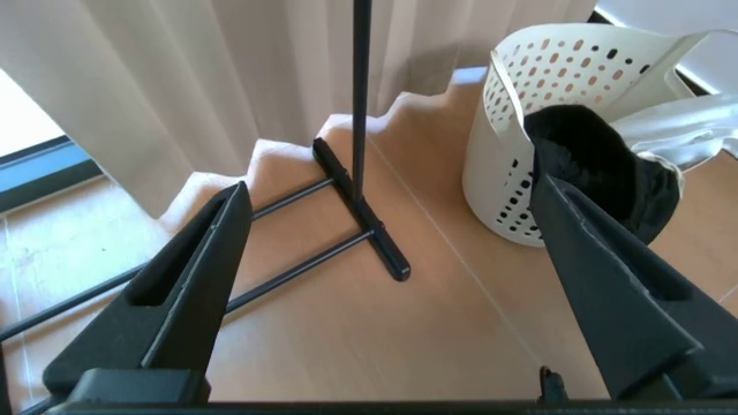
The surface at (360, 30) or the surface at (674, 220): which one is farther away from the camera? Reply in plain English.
The surface at (674, 220) is further away.
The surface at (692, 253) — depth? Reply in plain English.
That's 85.8 cm.
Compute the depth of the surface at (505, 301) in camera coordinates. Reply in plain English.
About 79.1 cm from the camera.
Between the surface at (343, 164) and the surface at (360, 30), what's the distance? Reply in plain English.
My estimate is 49.0 cm.
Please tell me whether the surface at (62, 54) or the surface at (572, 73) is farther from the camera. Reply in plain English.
The surface at (572, 73) is further.
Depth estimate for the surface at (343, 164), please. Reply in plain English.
Estimated at 94.7 cm.
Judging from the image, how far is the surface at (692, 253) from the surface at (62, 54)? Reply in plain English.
My estimate is 126.6 cm.
